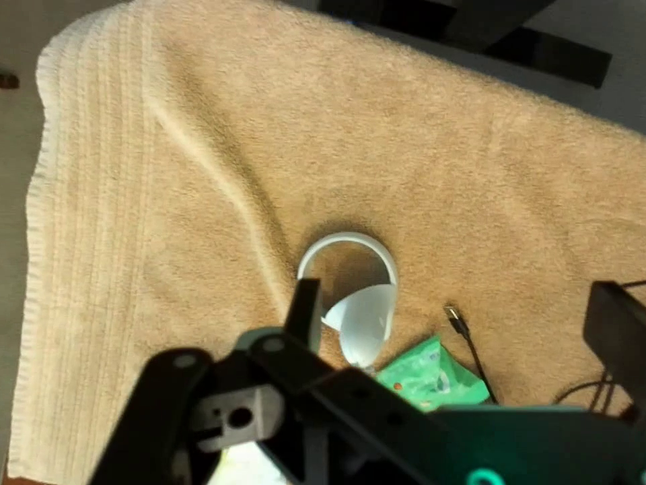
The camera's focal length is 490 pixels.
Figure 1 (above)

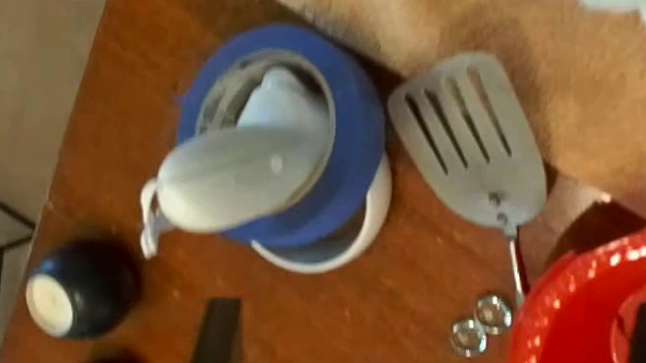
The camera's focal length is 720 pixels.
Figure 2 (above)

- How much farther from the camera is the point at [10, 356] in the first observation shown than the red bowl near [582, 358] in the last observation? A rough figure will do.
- 44 in
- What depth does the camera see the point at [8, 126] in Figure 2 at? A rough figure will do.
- around 64 in
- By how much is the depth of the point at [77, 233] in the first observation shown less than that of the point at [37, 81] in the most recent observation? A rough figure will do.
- 42 in
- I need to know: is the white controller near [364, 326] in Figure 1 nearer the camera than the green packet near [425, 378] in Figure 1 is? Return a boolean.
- true
